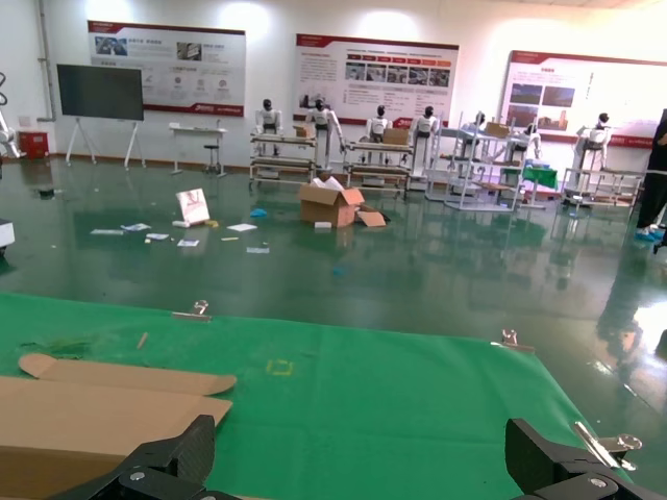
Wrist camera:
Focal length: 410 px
In this image, the depth of pixel (466, 114) is roughly 21 feet.
Pixel (228, 235) is at a depth of 12 feet.
Pixel (501, 300) is at a depth of 9 feet.
Measured from the camera, pixel (490, 165) is 18 feet away.
The estimated depth of pixel (165, 361) from the camera is 2 feet.
